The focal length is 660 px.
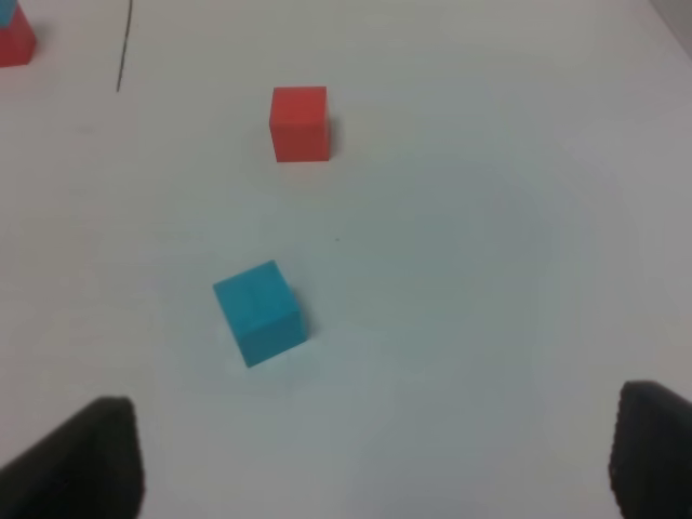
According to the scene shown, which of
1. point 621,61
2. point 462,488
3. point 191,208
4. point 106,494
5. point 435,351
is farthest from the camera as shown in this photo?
point 621,61

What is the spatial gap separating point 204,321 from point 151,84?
0.851 feet

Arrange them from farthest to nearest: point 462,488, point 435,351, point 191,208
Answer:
point 191,208 → point 435,351 → point 462,488

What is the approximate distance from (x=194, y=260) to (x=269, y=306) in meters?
0.098

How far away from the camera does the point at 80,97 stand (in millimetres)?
568

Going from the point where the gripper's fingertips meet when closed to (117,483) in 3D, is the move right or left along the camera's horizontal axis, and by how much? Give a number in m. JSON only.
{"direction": "left", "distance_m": 0.039}

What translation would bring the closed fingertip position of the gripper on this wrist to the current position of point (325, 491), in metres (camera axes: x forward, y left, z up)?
(0.228, 0.014, -0.092)

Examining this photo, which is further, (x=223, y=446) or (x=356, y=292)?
(x=356, y=292)

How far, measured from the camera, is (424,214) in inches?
18.51

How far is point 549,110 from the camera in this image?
53.5 centimetres

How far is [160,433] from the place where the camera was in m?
0.372

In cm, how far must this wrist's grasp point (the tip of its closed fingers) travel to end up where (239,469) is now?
25.8

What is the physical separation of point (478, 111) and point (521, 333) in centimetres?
21.3

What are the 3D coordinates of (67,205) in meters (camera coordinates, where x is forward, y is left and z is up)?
(0.488, 0.206, 0.040)

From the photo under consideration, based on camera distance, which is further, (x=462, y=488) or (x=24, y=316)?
(x=24, y=316)

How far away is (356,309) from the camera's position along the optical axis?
0.420m

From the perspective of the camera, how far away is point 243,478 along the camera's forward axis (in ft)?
1.161

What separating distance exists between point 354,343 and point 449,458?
0.293 ft

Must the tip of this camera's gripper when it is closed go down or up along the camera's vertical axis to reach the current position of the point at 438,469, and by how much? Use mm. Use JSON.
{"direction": "down", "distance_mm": 82}

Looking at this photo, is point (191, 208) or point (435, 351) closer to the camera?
point (435, 351)

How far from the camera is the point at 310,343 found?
0.406 metres

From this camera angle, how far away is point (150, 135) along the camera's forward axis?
1.750 ft

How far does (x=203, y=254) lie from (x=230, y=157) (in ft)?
0.322

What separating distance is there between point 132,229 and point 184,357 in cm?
11.8

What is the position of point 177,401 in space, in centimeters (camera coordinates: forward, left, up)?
(38.4, 9.9, -8.2)

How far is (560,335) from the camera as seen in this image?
404 mm

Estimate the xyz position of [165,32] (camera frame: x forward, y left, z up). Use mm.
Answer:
(625, 172, 214)
